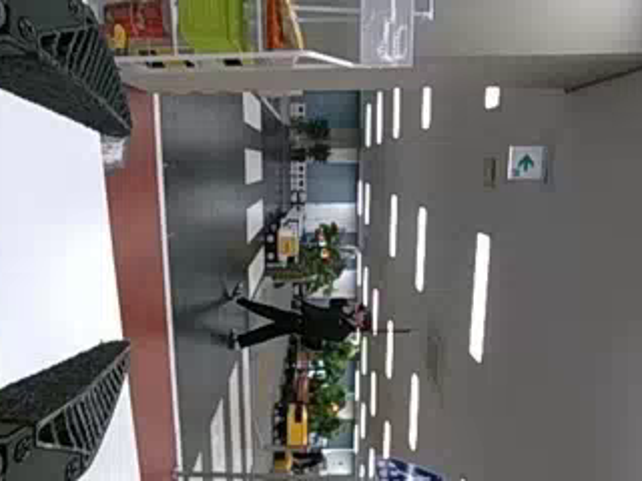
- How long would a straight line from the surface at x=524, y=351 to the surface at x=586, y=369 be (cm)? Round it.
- roughly 80cm
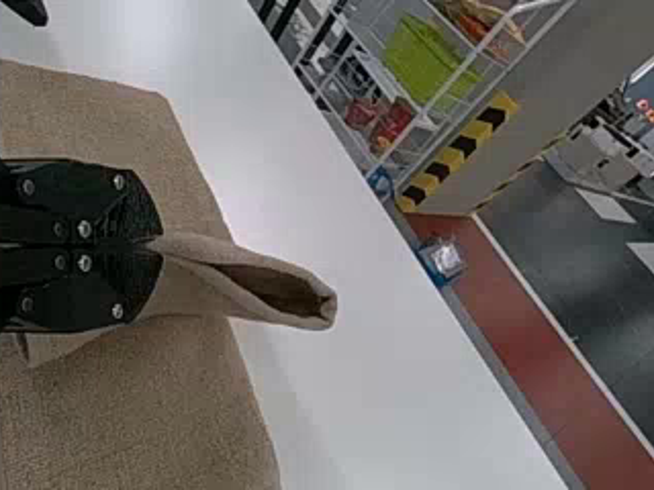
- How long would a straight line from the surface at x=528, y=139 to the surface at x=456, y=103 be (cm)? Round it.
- roughly 106cm
